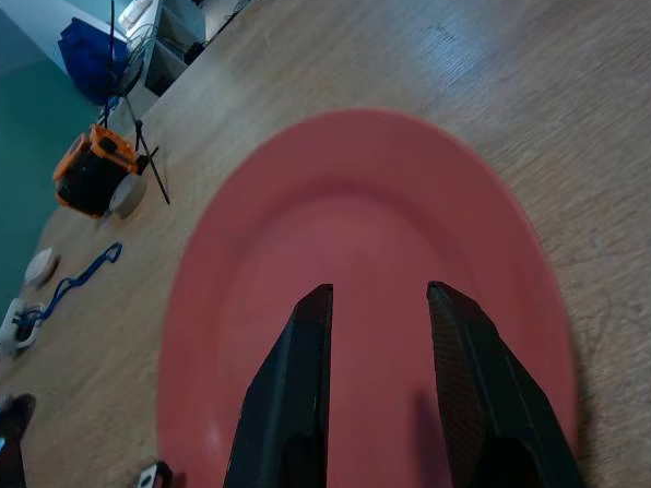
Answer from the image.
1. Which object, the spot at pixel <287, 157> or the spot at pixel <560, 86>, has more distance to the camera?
the spot at pixel <287, 157>
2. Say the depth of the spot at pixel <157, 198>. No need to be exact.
about 43 cm
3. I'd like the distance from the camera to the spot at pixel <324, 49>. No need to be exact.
about 33 cm
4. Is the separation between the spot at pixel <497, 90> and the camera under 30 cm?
yes
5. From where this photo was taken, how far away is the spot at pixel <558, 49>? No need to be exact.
about 18 cm
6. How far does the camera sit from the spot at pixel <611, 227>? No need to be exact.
about 13 cm
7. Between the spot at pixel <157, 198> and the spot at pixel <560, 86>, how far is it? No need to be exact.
about 37 cm
